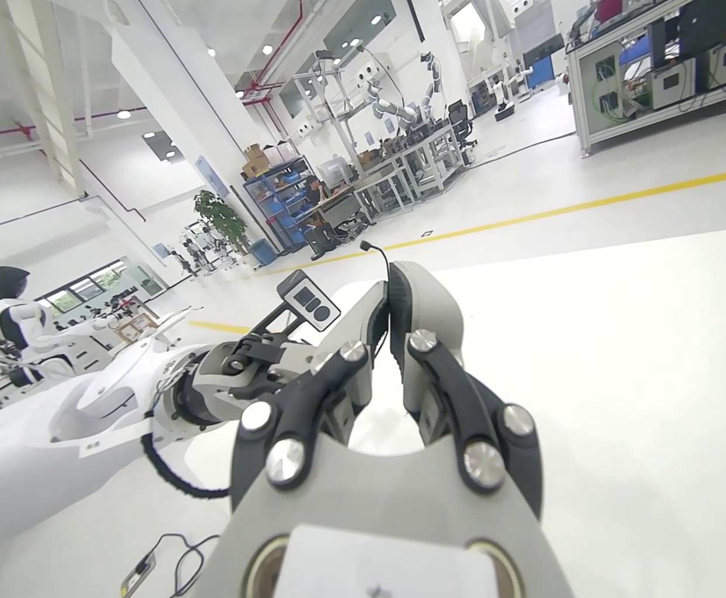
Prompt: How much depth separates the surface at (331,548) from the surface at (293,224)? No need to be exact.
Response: approx. 4.6 m

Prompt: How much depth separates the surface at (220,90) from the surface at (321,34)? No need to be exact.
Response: approx. 1.2 m

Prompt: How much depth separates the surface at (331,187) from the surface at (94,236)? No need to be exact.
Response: approx. 1.7 m

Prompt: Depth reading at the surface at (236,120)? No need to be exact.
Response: approx. 4.2 m

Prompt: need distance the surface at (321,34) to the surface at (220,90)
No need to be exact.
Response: approx. 2.9 m

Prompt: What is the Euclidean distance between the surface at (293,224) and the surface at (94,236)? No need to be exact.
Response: approx. 4.4 m

